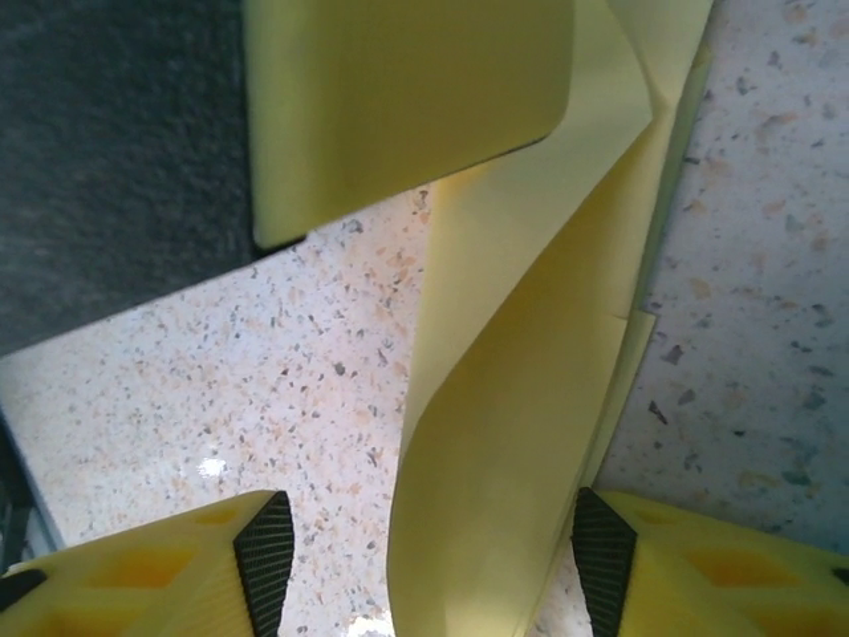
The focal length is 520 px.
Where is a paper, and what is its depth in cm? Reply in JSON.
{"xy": [532, 339], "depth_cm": 9.8}
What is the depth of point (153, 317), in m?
0.200
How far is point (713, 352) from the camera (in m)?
0.083
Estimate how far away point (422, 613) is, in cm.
11.2
